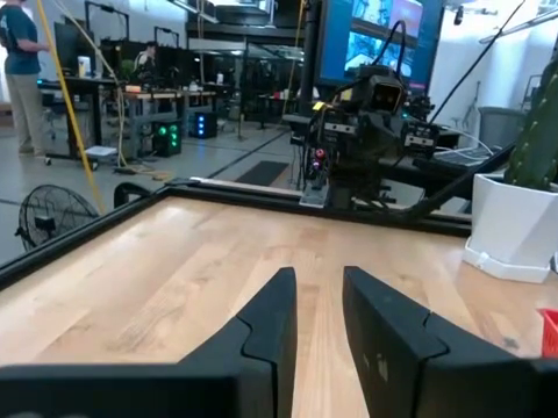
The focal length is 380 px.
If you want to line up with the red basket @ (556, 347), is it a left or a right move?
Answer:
right
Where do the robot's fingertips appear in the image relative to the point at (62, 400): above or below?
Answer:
above
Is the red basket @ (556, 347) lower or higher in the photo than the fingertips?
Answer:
lower
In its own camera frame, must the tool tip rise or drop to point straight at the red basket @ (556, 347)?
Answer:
down
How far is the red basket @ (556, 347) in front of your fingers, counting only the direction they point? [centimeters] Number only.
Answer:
19.1
